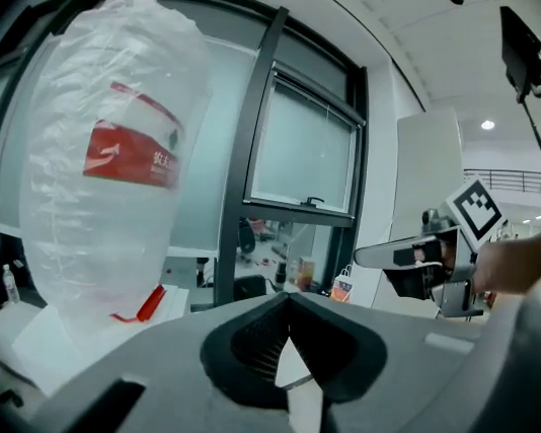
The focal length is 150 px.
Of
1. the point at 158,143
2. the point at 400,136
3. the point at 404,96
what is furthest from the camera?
the point at 404,96

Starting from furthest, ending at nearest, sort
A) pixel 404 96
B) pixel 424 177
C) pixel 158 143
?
1. pixel 404 96
2. pixel 424 177
3. pixel 158 143

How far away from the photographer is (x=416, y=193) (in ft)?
2.231

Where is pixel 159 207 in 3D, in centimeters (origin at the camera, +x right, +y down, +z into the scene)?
(-16.1, -1.4, 20.1)

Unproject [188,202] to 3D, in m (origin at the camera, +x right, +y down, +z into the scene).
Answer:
(-0.382, -0.067, 0.682)

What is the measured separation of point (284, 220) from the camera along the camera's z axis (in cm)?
83.3

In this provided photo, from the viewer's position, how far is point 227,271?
0.697m

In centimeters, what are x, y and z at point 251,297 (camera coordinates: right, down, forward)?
(-14.4, 58.2, 102.6)

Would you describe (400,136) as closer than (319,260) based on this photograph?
Yes

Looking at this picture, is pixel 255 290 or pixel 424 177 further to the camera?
pixel 255 290

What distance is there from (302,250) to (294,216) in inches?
19.25

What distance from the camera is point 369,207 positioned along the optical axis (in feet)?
3.246

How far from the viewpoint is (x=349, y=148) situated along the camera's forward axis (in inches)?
42.02

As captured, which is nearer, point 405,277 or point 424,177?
point 405,277

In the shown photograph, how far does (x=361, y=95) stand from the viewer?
1048mm

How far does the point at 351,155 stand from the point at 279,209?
2.554 feet

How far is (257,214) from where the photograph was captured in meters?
0.765

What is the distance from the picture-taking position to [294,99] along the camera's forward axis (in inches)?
32.90

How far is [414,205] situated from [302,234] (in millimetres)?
822

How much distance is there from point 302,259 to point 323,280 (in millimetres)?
310

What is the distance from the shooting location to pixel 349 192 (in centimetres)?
107.7

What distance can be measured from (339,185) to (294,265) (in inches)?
29.22

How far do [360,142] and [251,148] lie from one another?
89.3 cm
